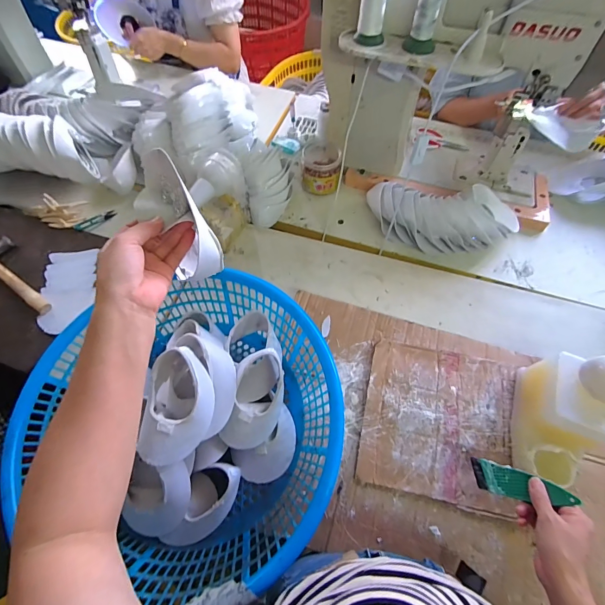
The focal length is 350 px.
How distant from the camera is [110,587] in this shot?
9.48 inches

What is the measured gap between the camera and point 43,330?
735mm

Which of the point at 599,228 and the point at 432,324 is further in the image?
the point at 599,228

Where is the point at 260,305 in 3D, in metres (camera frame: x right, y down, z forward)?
(-0.081, 0.006, 0.664)

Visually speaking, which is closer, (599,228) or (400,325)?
(400,325)

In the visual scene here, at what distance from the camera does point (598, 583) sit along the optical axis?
1.695 feet

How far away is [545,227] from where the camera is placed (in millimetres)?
843

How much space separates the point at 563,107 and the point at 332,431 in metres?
0.862

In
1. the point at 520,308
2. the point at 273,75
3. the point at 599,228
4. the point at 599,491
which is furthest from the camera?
the point at 273,75

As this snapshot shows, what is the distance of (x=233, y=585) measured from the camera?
1.504 ft

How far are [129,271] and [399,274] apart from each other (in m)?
0.601

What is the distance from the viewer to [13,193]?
889mm

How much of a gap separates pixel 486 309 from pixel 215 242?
2.002 ft

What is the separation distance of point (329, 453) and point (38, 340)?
658 millimetres

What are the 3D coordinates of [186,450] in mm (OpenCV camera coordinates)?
(-175, 222, 525)

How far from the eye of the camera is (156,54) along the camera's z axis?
1.087 metres

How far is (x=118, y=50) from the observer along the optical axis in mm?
1178

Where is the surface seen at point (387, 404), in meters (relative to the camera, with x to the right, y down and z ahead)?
(0.156, 0.188, 0.643)

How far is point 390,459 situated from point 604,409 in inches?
12.88

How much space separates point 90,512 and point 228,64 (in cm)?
130.9

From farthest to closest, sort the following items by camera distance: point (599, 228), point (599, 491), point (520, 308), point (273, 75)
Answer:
point (273, 75) → point (599, 228) → point (520, 308) → point (599, 491)

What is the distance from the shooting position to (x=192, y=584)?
1.611 ft

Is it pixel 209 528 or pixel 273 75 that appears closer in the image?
pixel 209 528
